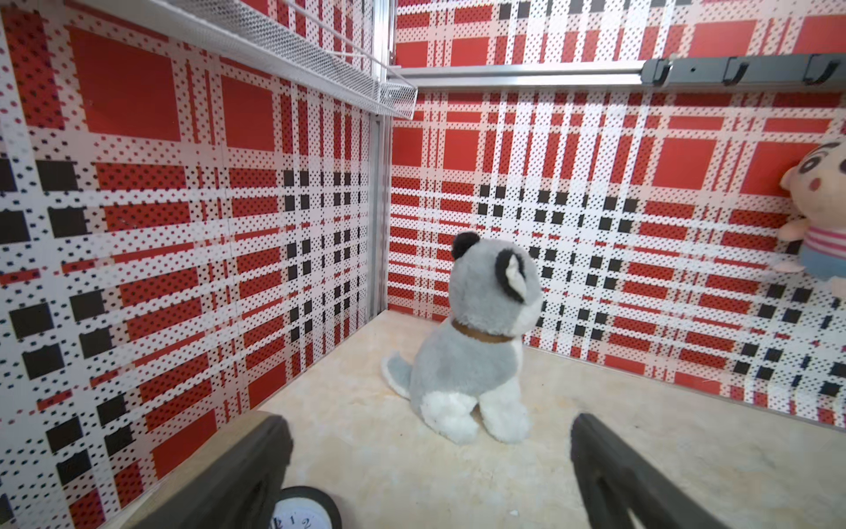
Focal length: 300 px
Operator: Needed: the hand-frame displacement taking the fingertips to the small white round dial at 302,508. In millimeters, please. Return JSON. Use signs: + is left and down and forward.
Robot: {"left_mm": 101, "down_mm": 186, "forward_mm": 67}
Operator: I need to center on the grey plush dog at 480,357. Shift left or right? Return JSON.
Robot: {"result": "right"}
Operator: Teleop check — nudging the hand 400 mm forward, would it still be short of the grey plush dog at 480,357? Return JSON.
Robot: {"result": false}
